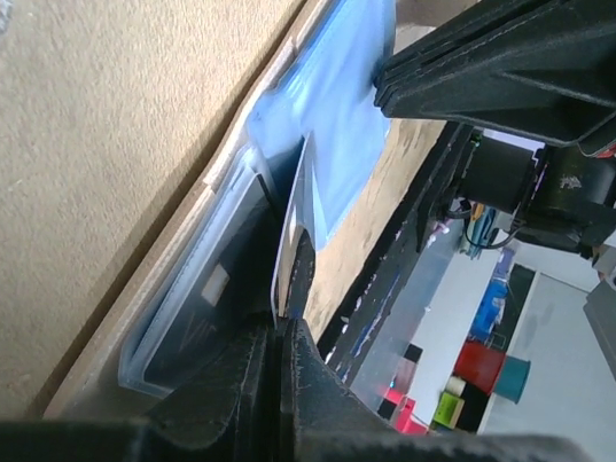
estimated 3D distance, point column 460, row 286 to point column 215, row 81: 120.6in
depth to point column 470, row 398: 108.0in
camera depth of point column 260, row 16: 4.5in
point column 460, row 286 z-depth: 118.0in
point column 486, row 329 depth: 117.1in
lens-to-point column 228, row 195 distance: 4.7in
